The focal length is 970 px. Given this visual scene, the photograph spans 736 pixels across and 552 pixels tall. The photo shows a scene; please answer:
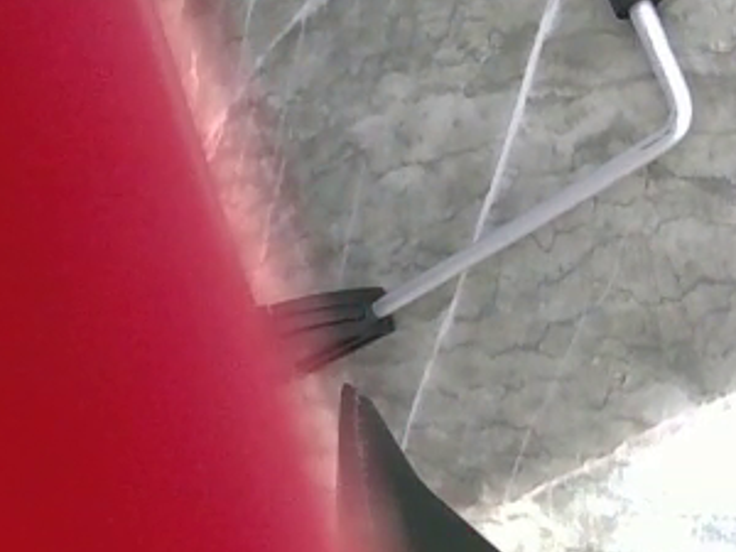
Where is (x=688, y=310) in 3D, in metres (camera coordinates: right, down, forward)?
(0.067, 0.007, 0.205)

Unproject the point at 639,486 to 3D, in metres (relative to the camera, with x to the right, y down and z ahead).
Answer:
(0.060, 0.047, 0.218)

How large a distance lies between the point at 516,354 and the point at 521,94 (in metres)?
0.062

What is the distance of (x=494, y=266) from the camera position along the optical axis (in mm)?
239

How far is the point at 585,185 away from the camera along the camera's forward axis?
0.716 ft

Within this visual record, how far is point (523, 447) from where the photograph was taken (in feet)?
0.784

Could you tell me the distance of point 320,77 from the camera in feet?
0.902

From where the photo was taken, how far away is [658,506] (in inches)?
8.45

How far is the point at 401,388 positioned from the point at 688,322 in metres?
0.086

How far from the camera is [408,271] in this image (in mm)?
259

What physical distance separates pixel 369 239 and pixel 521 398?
63 mm

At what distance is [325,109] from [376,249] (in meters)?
0.043

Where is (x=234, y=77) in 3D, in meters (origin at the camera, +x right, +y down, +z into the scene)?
(-0.042, -0.062, 0.302)

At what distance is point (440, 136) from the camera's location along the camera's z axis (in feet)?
0.807

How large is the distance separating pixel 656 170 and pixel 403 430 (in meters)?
0.102

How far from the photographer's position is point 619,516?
222 millimetres

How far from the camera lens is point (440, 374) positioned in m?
0.255
